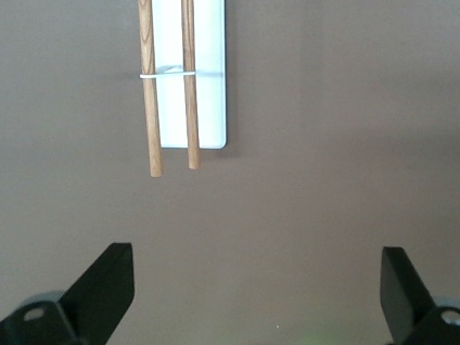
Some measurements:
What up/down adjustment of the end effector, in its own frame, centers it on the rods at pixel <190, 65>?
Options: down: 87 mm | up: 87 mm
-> up: 87 mm
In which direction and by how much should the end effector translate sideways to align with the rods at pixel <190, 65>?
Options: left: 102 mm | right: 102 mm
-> left: 102 mm
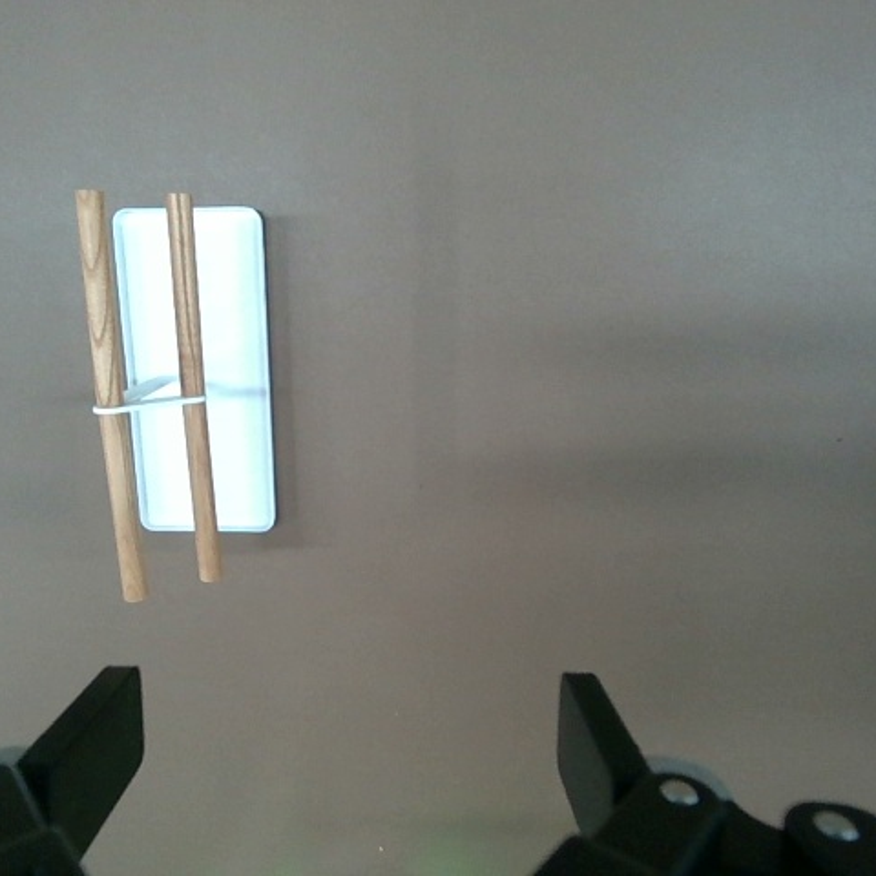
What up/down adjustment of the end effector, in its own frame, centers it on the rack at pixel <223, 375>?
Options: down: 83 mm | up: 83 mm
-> up: 83 mm
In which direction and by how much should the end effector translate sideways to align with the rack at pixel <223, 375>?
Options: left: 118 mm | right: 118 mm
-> left: 118 mm
